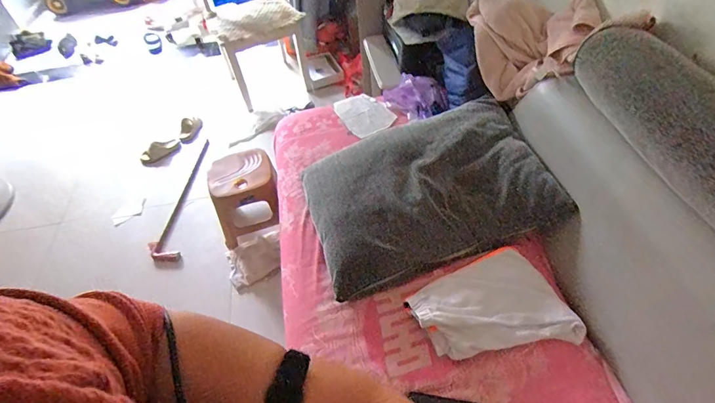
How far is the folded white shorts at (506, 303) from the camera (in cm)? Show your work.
Edges: (435, 350), (555, 290)
Real size ≈ 30.6 cm
Apparent size = √((555 - 435)² + (350 - 290)²) = 134 px
Focal length ≈ 400 px
Depth = focal length · real size / apparent size = 400 · 30.6 / 134 = 91.3 cm
